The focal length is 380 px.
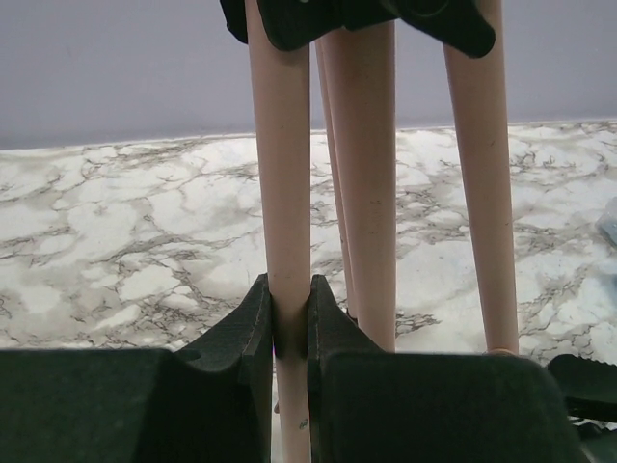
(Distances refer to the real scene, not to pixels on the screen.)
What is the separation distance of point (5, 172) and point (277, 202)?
1.854 ft

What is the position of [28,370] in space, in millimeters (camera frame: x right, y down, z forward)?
(-24, 12, 32)

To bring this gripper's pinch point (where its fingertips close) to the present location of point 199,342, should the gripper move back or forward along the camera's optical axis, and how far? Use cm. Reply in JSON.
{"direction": "back", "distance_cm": 6.5}

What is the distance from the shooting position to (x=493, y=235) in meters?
0.12

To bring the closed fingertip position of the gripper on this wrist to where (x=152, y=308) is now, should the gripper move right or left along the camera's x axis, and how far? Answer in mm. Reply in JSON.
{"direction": "left", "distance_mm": 148}

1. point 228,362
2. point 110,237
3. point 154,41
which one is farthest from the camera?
point 154,41

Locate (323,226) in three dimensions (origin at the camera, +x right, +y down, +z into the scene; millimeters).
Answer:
(14, -12, 446)

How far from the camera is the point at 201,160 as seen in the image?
0.52 meters

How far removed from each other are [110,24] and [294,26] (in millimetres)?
496

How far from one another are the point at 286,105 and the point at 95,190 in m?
0.47

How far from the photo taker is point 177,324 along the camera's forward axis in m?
0.35

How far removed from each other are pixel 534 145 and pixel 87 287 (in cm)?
63.0

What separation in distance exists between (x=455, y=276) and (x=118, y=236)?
376mm

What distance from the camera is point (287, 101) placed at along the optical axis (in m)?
0.08

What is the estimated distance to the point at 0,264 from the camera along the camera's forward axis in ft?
1.29

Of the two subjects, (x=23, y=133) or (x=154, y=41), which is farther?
(x=23, y=133)

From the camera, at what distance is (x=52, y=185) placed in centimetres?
47.9

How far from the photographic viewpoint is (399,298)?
0.38m

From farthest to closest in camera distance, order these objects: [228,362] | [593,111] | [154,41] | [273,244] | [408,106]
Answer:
[593,111] → [408,106] → [154,41] → [273,244] → [228,362]

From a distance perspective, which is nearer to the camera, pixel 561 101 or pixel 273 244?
pixel 273 244

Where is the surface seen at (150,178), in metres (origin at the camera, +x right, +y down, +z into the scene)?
(-0.211, -0.075, 0.494)

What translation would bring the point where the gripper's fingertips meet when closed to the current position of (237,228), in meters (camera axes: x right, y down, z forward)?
(-0.079, -0.028, 0.291)

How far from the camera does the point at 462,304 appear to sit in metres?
0.38

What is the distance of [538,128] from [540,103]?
43 millimetres

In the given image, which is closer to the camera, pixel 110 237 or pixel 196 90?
pixel 110 237

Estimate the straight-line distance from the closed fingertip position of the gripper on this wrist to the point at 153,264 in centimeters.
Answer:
29.9

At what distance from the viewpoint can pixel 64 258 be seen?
40.2 centimetres
